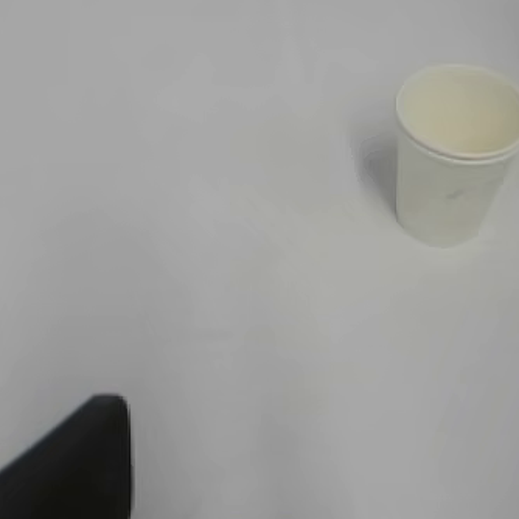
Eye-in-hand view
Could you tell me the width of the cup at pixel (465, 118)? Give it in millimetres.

60 millimetres

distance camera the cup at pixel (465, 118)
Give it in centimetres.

42.4 centimetres

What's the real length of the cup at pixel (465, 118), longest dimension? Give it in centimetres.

9.8 centimetres

